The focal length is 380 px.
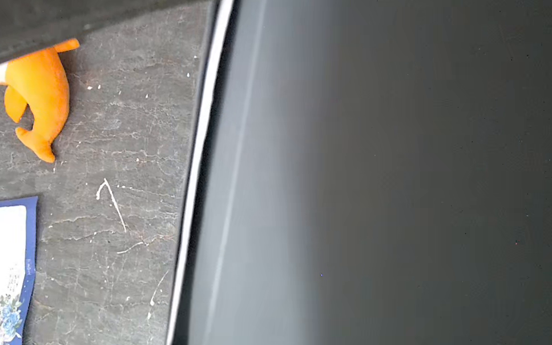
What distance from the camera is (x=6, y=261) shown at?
40.5 cm

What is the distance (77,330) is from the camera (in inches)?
15.13

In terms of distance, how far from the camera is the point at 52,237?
41.4 centimetres

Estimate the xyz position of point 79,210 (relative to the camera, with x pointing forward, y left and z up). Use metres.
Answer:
(0.421, 0.236, -0.042)

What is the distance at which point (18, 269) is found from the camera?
403mm

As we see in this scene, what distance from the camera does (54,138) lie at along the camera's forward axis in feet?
1.461

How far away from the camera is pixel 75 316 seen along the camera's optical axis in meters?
0.388

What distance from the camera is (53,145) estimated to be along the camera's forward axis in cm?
44.6

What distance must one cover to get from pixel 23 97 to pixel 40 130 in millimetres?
53

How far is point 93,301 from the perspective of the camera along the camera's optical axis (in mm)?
391

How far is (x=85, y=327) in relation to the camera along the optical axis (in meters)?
0.384

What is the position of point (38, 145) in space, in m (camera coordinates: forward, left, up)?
(0.426, 0.296, 0.032)

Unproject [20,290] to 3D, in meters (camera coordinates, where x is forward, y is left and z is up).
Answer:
(0.396, 0.298, -0.129)
